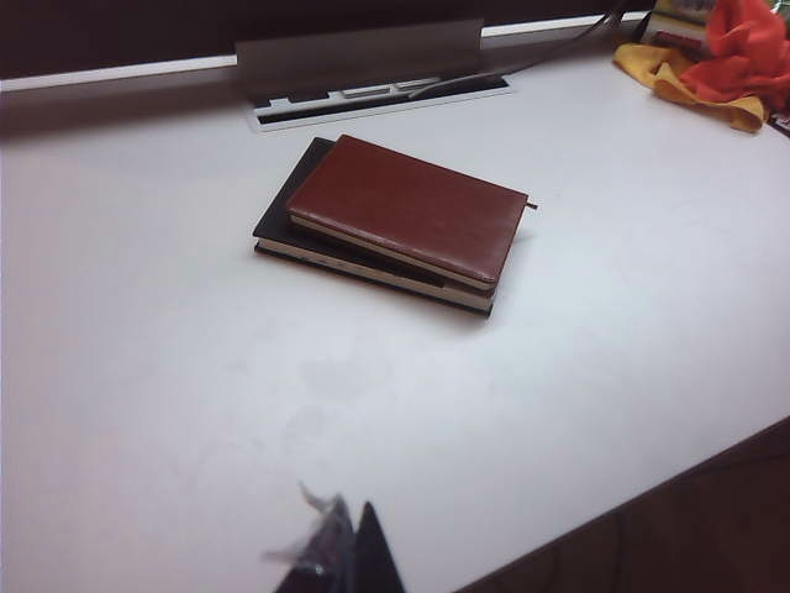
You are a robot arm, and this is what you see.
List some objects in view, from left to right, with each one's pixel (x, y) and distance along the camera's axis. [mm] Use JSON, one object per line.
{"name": "black notebook", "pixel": [277, 235], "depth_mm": 553}
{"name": "brown leather notebook", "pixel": [457, 226], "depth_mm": 558}
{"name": "yellow cloth", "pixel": [659, 69], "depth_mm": 888}
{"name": "red cloth", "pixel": [749, 48], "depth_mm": 844}

